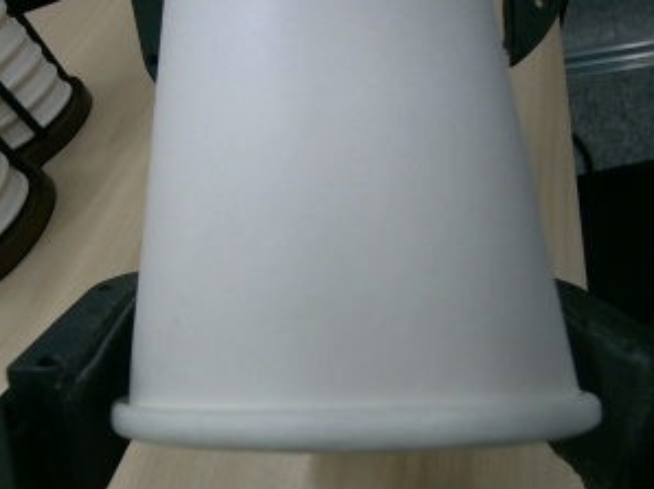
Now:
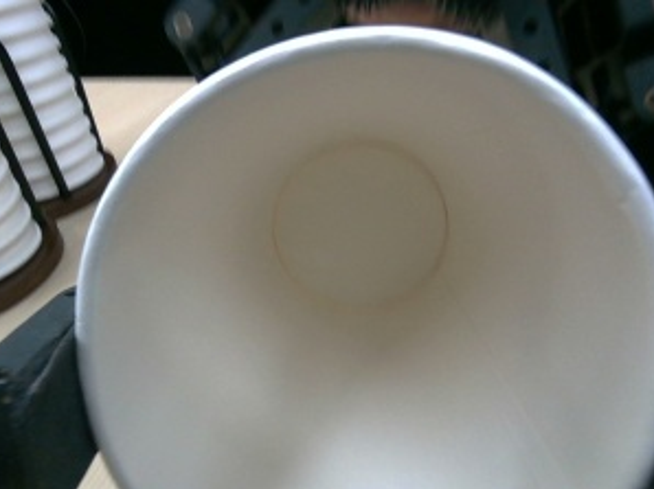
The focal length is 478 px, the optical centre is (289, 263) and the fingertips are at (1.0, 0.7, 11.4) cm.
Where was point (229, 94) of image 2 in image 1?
out of view
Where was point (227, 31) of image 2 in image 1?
out of view
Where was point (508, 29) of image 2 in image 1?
out of view
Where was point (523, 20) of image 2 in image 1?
out of view
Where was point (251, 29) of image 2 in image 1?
out of view
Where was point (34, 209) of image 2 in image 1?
[11, 158]
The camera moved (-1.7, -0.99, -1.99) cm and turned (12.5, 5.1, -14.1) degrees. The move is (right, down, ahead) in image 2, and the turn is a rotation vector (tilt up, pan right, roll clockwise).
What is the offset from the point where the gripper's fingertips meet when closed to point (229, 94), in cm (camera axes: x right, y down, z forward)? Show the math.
In image 1: out of view, so can't triangulate
Depth ≈ 6.1 cm
Right of the camera = (x - centre x) × depth / focal length = (229 - 289) × 6.1 / 478 = -0.8 cm
Down from the camera = (y - centre y) × depth / focal length = (94 - 263) × 6.1 / 478 = -2.2 cm
From the fingertips = (right, down, depth) - fingertips = (-0.8, -2.2, 6.1) - (1.0, 0.7, 11.4) = (-1.8, -2.9, -5.3) cm
Would the fingertips close on that exact spot? no
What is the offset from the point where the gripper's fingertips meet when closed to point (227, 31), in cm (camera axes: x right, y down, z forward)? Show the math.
In image 1: out of view, so can't triangulate
Depth ≈ 10.8 cm
Right of the camera = (x - centre x) × depth / focal length = (227 - 289) × 10.8 / 478 = -1.4 cm
Down from the camera = (y - centre y) × depth / focal length = (31 - 263) × 10.8 / 478 = -5.2 cm
From the fingertips = (right, down, depth) - fingertips = (-1.4, -5.2, 10.8) - (1.0, 0.7, 11.4) = (-2.4, -5.9, -0.6) cm
Would the fingertips close on that exact spot? no
